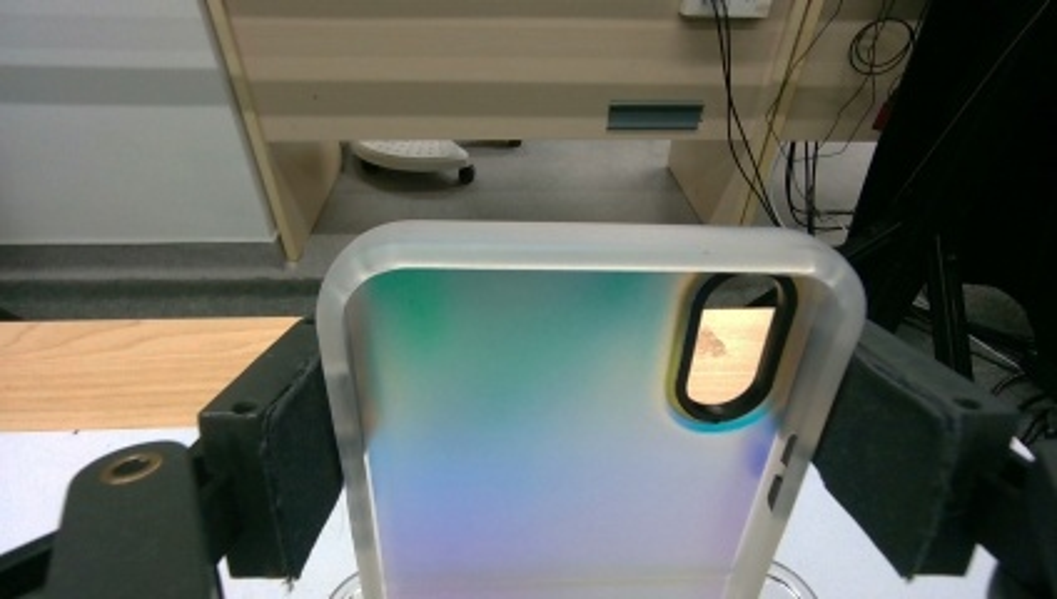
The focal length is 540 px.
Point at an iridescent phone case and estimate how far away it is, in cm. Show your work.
Pixel: (549, 482)
Edge pixels: (332, 410), (826, 410)
Size in the image = 826 - 332 = 494 px
Physical size: about 7.0 cm
Depth = focal length * physical size / size in the image = 540 * 7.0 / 494 = 7.7 cm
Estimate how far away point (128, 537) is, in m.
0.049
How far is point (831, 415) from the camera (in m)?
0.082
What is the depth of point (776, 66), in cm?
116.7
